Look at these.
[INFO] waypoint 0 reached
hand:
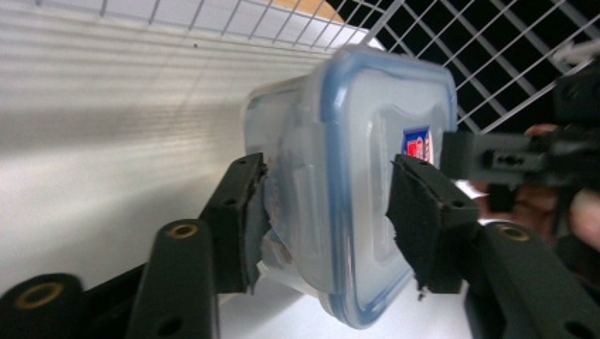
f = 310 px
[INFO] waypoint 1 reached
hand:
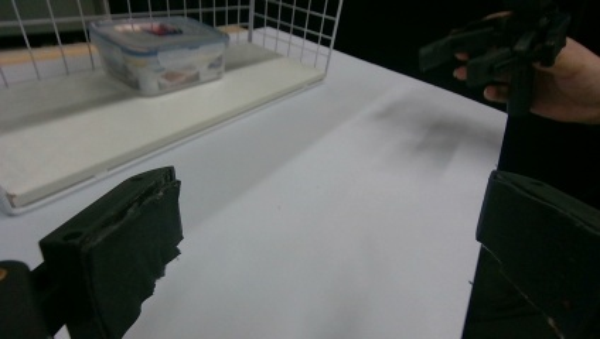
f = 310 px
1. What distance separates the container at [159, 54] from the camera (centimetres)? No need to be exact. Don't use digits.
Twenty-nine centimetres
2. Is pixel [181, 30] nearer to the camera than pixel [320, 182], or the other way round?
Pixel [320, 182]
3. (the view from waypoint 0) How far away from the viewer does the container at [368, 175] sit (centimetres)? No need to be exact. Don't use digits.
Nine centimetres
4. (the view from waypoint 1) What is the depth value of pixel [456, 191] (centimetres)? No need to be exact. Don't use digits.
Thirty centimetres
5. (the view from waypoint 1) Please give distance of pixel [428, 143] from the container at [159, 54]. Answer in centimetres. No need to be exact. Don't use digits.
Thirty-one centimetres
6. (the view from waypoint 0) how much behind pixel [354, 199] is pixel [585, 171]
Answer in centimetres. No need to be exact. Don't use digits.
Six centimetres
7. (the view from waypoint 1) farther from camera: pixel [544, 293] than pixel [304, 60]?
No
